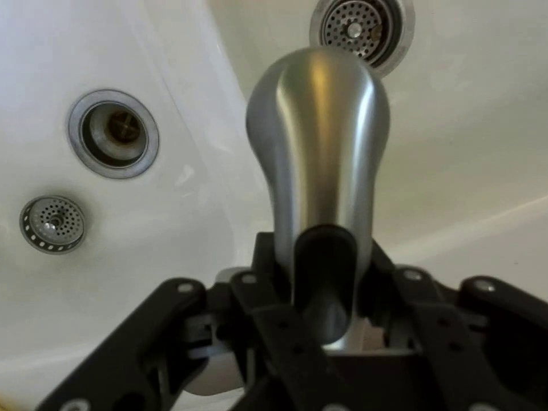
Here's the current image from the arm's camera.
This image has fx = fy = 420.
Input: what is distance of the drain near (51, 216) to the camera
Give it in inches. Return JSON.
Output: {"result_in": 21.9}
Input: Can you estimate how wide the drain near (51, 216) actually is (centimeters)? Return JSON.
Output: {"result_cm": 8.7}
